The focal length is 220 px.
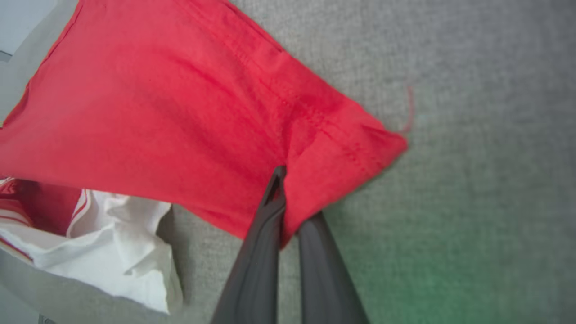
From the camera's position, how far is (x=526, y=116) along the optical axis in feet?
0.210

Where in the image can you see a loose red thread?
[411,96]
